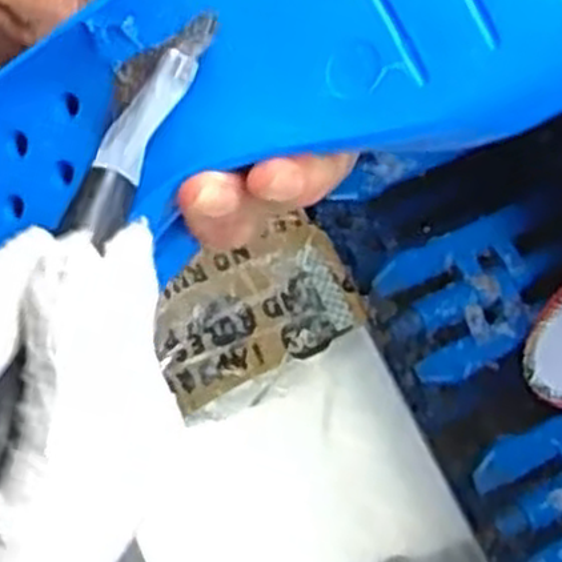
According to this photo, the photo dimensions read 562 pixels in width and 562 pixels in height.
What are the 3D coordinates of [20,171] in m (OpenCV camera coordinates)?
(-0.084, -0.035, 0.308)

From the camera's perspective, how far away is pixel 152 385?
0.255m

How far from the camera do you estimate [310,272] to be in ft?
2.154

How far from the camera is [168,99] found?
0.258m

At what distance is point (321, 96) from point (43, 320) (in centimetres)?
9.6

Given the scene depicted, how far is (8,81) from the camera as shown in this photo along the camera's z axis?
0.298m

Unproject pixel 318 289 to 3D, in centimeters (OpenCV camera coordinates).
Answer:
(2.3, 0.5, 65.5)

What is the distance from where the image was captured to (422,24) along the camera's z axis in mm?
252

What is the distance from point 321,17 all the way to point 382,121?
0.120ft

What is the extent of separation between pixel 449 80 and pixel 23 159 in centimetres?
13.8

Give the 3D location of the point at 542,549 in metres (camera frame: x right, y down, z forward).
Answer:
(0.166, 0.172, 0.685)

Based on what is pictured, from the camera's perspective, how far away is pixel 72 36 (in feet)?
0.938

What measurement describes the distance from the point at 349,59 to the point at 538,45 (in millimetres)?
48

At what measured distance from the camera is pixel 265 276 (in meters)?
0.651

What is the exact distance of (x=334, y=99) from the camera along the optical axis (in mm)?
261

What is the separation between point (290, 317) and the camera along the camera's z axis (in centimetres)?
64.9
